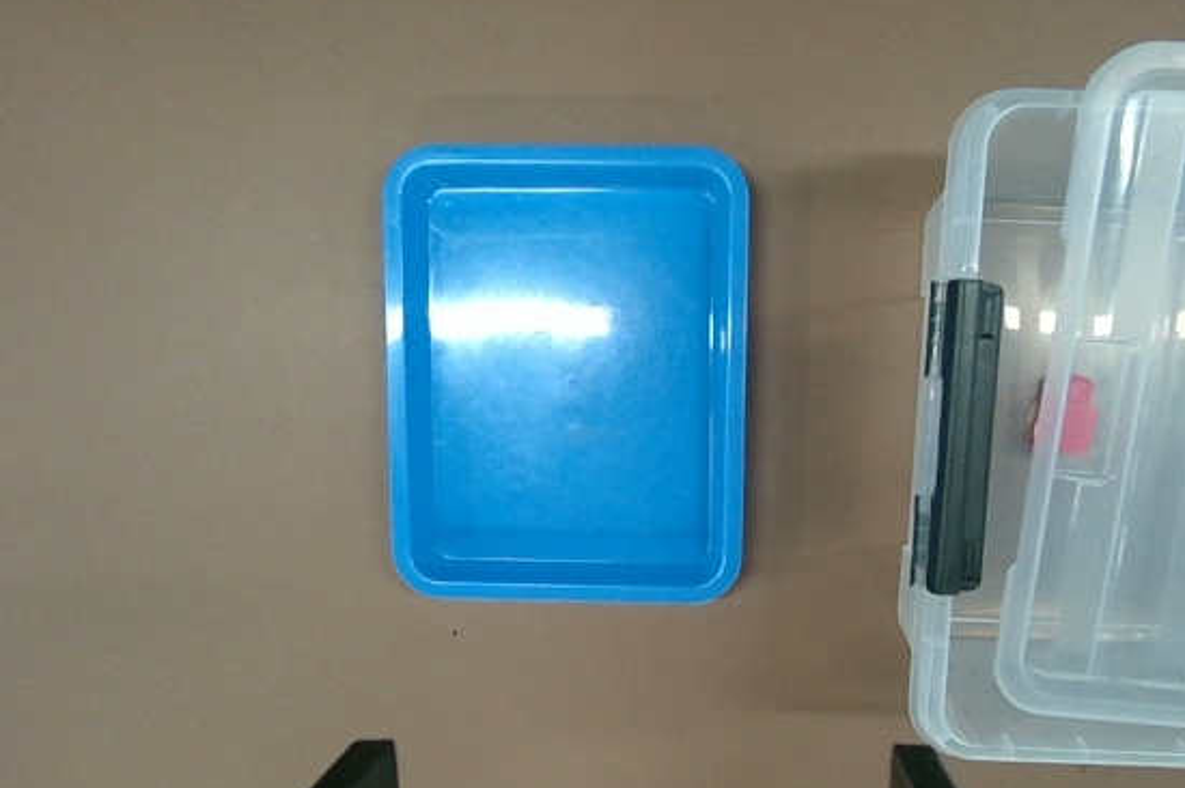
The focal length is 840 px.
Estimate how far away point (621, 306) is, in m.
0.631
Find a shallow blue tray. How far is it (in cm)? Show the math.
Position in the image: (567, 280)
Edges: (560, 598), (567, 150)
Apparent size = √((567 - 560)² + (598 - 150)²) = 448 px
Real size ≈ 32.7 cm
Distance = focal length × real size / apparent size = 840 × 32.7 / 448 = 61.3 cm
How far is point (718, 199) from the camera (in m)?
0.608
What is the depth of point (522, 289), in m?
0.630
